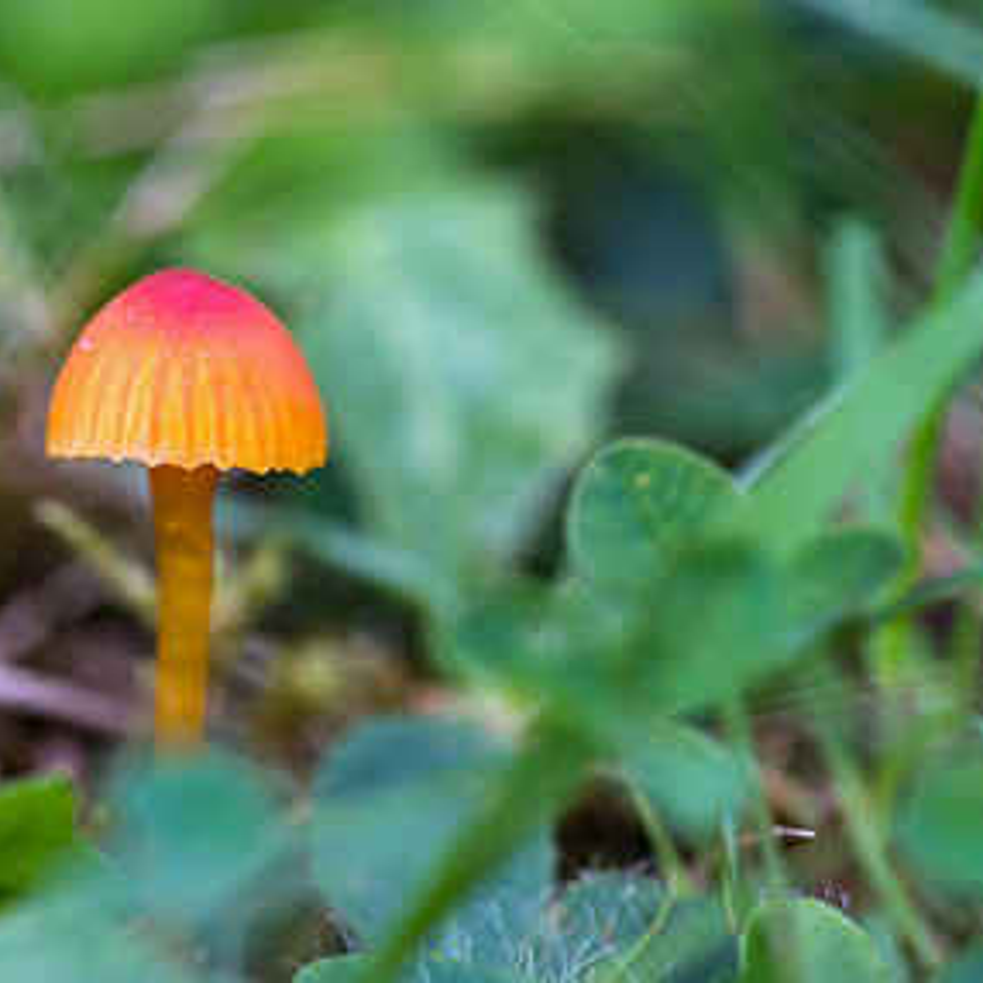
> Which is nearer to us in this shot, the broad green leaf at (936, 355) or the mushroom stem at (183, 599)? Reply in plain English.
That's the broad green leaf.
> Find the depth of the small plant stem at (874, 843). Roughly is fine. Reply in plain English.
The small plant stem at (874, 843) sits about 162 millimeters away.
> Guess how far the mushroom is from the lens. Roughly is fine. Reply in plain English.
149 millimeters, roughly.
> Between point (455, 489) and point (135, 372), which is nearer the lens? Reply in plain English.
Point (135, 372) is closest.
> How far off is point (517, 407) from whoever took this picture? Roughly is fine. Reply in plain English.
Maybe 244 millimeters.
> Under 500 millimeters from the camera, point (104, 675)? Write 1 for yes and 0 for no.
1
